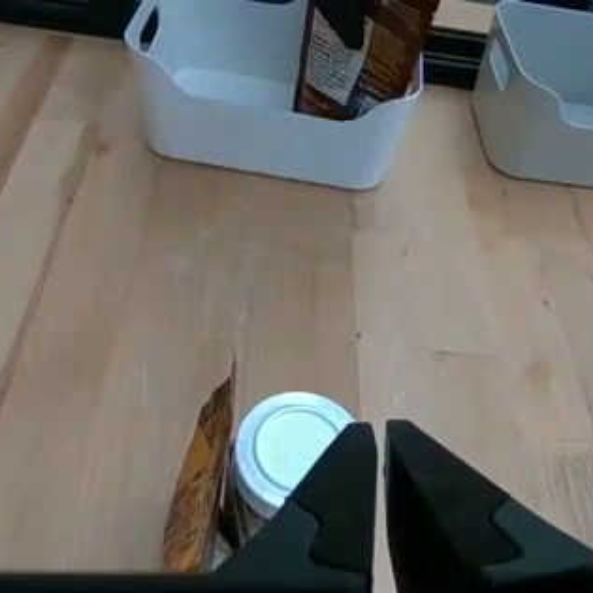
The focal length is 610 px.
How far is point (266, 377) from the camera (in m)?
0.344
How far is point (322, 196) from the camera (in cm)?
44.5
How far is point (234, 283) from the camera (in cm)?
38.2
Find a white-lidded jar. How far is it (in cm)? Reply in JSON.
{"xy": [285, 452], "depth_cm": 20.0}
